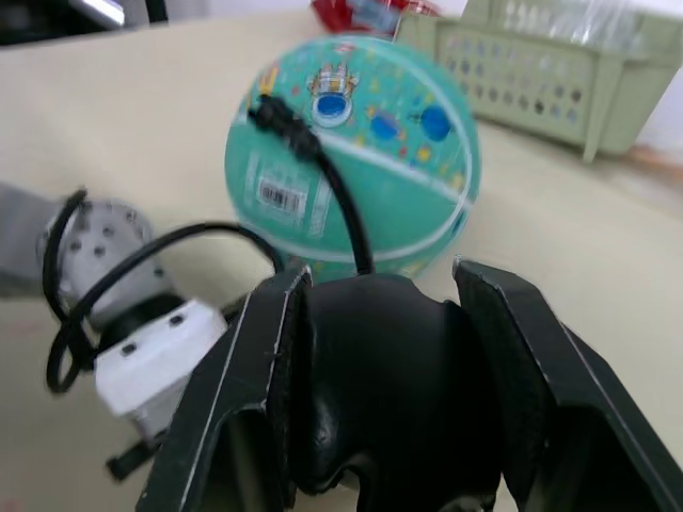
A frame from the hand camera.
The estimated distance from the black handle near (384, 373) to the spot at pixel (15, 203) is 23.7 centimetres.
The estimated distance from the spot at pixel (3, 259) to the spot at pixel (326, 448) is 22.4 centimetres.
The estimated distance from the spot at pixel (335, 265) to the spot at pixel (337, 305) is 16.1 centimetres.
